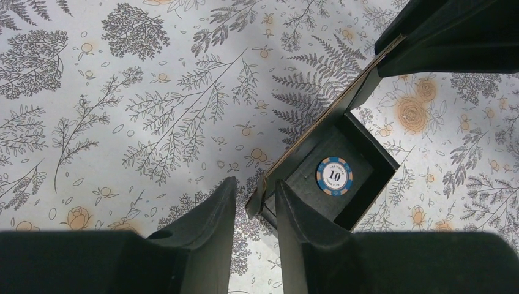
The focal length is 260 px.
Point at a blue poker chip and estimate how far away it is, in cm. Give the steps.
Pixel: (334, 176)
Endpoints: (334, 157), (334, 196)
Span in pixels = 196 - 157 = 39 px
Physical span ~ 4.0 cm
Depth = focal length * physical span / span in pixels = 260 * 4.0 / 39 = 26.7 cm
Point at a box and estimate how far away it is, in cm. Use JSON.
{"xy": [338, 137], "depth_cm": 28.0}
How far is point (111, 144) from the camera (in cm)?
23.3
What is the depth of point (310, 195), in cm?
26.3
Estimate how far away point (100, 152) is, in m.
0.23
